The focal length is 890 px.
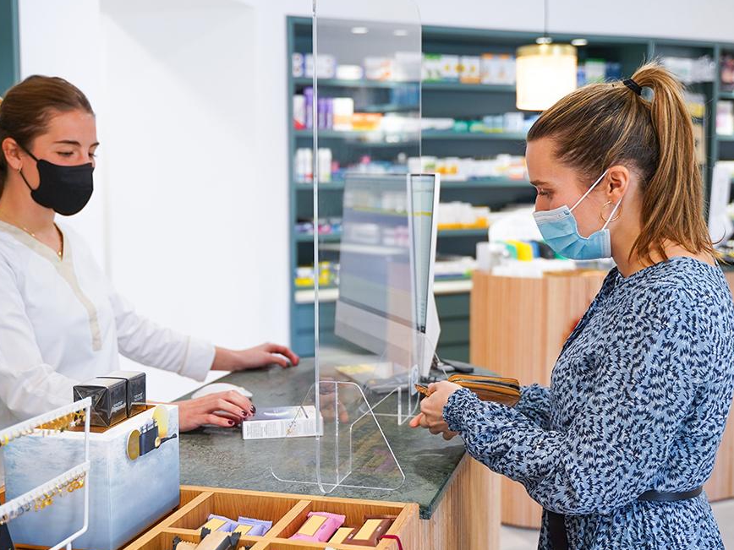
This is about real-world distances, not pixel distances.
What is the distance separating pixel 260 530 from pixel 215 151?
414 centimetres

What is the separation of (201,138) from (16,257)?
3376mm

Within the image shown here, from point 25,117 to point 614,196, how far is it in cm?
148

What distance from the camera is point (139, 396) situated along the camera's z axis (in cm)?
165

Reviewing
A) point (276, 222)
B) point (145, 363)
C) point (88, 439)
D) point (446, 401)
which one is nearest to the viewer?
point (88, 439)

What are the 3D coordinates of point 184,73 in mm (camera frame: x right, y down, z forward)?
(-1114, -1230, 5400)

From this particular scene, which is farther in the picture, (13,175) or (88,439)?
(13,175)

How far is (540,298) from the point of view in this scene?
4.22 m

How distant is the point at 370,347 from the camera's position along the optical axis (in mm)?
2100

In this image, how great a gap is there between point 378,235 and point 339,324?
0.26m

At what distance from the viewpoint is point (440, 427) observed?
6.17 feet

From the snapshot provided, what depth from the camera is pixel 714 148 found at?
273 inches

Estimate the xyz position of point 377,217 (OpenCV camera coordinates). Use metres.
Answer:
(0.03, -0.14, 2.19)

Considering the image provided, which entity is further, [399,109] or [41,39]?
[41,39]

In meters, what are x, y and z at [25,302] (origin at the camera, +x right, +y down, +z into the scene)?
(-0.84, 0.07, 2.16)

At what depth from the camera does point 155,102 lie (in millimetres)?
5417

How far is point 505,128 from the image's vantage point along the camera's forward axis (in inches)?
259

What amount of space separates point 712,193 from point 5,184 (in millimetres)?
4444

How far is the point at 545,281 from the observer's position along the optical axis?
4.19 metres

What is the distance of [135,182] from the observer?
17.8 feet

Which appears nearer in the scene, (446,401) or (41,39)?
(446,401)

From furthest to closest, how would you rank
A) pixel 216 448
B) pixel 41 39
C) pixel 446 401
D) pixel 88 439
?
1. pixel 41 39
2. pixel 216 448
3. pixel 446 401
4. pixel 88 439

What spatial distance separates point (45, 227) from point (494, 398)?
1.25m
